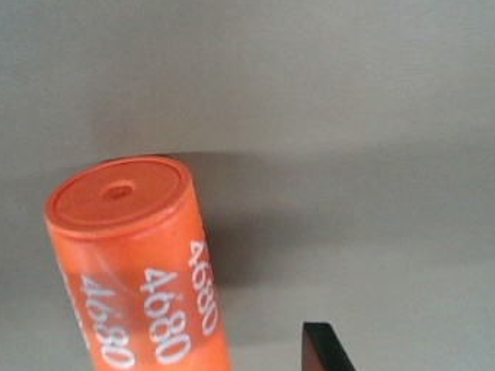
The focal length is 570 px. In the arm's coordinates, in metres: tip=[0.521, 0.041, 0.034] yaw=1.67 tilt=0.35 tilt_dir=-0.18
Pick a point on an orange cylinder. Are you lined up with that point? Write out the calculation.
Orange cylinder: pixel (139, 293)
Going straight down, the gripper lands at: (150, 327)
Gap right in the picture ≈ -0.003 m
Gap up in the picture ≈ 0.012 m
Picture right, in the arm's axes = (cos(yaw), sin(yaw)) = (cos(1.67), sin(1.67)) = (-0.099, 0.995)
Picture up, in the arm's axes = (-sin(yaw), cos(yaw)) = (-0.995, -0.099)
Move = gap right · picture right + gap up · picture up = -0.003 · (-0.099, 0.995) + 0.012 · (-0.995, -0.099) = (-0.012, -0.004) m
Target = tip + move = (0.521, 0.041) + (-0.012, -0.004) = (0.509, 0.037) m
Length of the move = √((-0.012)² + (-0.004)²) = 0.013 m
Lined up (within 0.02 m)? 0.013 < 0.02, so yes
